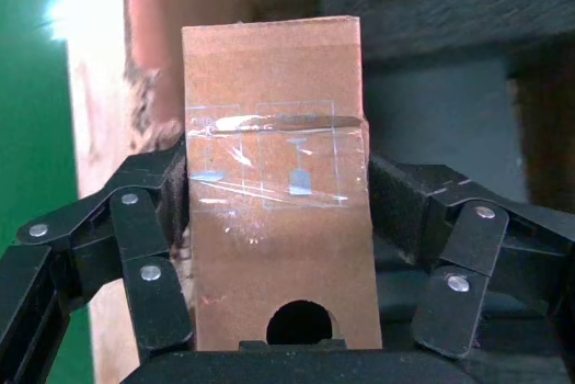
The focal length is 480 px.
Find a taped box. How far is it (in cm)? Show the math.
Location: (278, 295)
Endpoints: (270, 23), (285, 305)
Apparent size = sqrt((285 - 270)^2 + (305 - 23)^2) = 282 px
Real size ≈ 8.3 cm
Depth = focal length * real size / apparent size = 480 * 8.3 / 282 = 14.1 cm
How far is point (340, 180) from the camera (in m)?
0.138
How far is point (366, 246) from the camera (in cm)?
13.6
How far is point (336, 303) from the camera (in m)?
0.136
